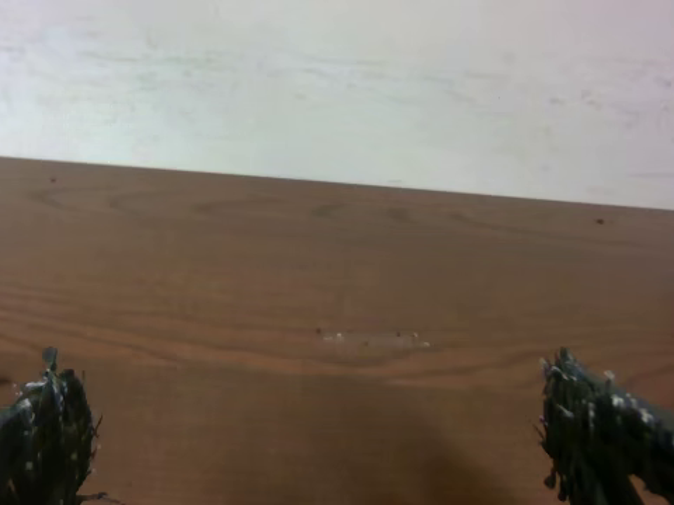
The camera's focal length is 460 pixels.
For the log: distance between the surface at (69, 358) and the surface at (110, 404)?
Approx. 0.058 m.
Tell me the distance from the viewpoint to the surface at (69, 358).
Approx. 0.309 m.
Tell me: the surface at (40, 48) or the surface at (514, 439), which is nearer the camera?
The surface at (514, 439).
